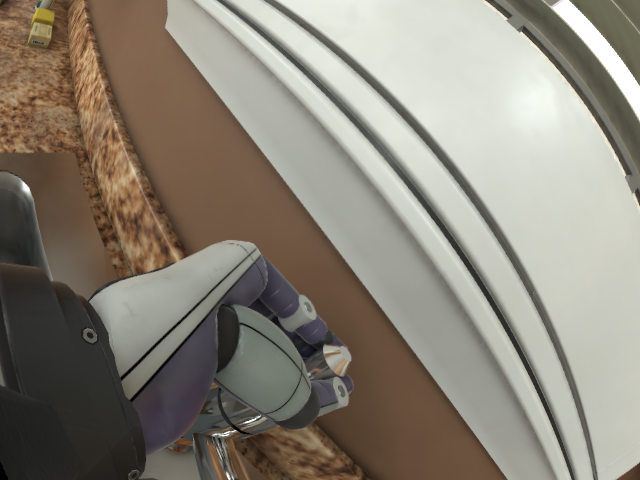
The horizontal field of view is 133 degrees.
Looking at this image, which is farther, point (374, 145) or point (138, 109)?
point (138, 109)

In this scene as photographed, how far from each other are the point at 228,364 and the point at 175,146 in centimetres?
27.3

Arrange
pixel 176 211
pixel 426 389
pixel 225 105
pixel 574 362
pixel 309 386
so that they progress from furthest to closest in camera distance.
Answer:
1. pixel 176 211
2. pixel 225 105
3. pixel 426 389
4. pixel 574 362
5. pixel 309 386

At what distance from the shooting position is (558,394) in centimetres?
12.7

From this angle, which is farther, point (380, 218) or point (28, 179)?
point (28, 179)

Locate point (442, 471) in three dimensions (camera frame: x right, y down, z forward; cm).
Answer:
(13.7, 25.9, 20.8)

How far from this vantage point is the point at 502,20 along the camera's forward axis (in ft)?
0.35

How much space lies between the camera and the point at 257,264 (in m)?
0.12

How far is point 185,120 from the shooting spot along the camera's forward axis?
0.26 metres

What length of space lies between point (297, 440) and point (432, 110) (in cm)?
32.2

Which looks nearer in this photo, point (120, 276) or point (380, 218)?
point (380, 218)

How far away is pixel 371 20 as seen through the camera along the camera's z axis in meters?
0.14

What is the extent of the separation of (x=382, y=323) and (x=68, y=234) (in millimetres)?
368

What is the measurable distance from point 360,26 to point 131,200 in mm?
304

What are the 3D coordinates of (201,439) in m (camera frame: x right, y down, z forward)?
(-0.089, 0.150, 0.155)

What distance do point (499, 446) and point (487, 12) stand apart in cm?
35.7

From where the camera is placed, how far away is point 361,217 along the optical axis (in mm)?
181

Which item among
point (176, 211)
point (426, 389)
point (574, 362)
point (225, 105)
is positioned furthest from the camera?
point (176, 211)

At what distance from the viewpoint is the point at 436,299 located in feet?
0.54

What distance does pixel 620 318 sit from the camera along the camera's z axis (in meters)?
0.10

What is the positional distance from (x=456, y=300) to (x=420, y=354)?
0.206 feet

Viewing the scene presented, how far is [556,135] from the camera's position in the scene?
11.2cm

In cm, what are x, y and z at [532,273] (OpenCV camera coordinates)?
(12.7, 2.0, 12.9)
